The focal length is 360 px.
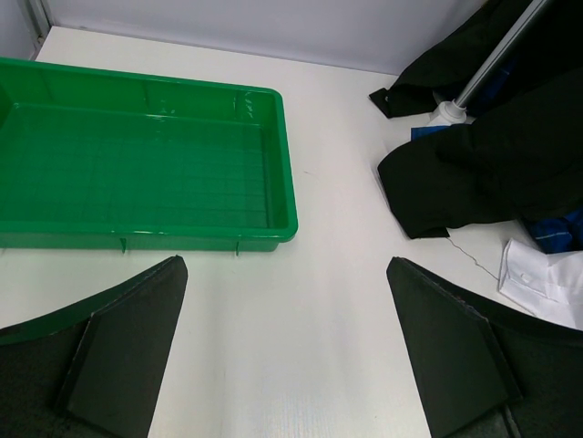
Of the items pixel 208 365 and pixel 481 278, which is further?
pixel 481 278

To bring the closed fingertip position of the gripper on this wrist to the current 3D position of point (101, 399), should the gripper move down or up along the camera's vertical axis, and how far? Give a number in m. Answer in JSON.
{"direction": "down", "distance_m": 0.023}

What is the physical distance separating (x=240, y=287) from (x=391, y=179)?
27.1 cm

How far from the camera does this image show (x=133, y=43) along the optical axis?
60.3 centimetres

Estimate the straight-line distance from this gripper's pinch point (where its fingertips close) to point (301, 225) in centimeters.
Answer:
32.3

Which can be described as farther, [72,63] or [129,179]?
[72,63]

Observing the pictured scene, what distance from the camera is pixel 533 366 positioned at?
0.206 feet

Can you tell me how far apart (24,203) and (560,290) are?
68.9cm

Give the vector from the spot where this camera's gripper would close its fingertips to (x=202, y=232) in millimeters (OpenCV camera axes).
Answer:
(-91, -9, 215)

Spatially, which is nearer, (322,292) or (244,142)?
(322,292)

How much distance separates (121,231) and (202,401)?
182 millimetres

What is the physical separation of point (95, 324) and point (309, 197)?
429 millimetres

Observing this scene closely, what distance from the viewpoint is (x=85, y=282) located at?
37.3 centimetres

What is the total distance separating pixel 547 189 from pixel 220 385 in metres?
0.419

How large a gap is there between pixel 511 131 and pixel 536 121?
0.029 metres

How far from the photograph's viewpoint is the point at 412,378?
38.9cm

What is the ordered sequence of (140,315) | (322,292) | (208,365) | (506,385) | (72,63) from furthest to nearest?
(72,63) > (322,292) > (208,365) > (140,315) > (506,385)

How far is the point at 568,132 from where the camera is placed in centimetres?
37.3

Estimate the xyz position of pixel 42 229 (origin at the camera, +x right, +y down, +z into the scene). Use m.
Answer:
(-0.235, 0.007, 0.330)

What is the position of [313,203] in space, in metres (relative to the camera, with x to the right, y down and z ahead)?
(0.029, -0.026, 0.496)

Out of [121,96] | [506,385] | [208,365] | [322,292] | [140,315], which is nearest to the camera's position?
[506,385]

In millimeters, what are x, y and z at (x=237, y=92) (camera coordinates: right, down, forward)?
(-78, -182, 499)

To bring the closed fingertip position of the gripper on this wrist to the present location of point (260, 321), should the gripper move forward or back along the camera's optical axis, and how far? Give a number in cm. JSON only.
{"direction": "forward", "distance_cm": 24.2}

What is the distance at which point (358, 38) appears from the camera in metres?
0.672

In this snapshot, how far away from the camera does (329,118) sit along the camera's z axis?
60.4cm

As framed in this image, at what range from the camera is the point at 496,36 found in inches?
22.00

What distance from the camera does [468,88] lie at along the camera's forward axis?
59.8 centimetres
